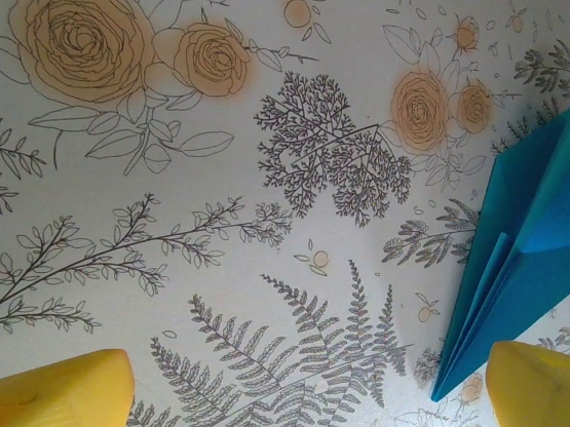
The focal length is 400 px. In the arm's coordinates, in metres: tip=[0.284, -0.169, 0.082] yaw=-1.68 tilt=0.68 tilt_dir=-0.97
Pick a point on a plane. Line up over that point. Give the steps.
Plane: at (534, 248)
Where the gripper would land: (214, 307)
Offset right in the picture ≈ 0.186 m
Offset up in the picture ≈ 0.011 m
Picture right, in the arm's axes = (cos(yaw), sin(yaw)) = (cos(-1.68), sin(-1.68)) = (-0.109, -0.994)
Picture up, in the arm's axes = (-sin(yaw), cos(yaw)) = (0.994, -0.109)
Move = offset right × picture right + offset up × picture up = 0.186 × (-0.109, -0.994) + 0.011 × (0.994, -0.109) = (-0.009, -0.186) m
Goal = tip + move = (0.284, -0.169) + (-0.009, -0.186) = (0.275, -0.355) m
Length of the move = √((-0.009)² + (-0.186)²) = 0.186 m
Lined up already (within 0.02 m)? 0.186 ≥ 0.02, so no
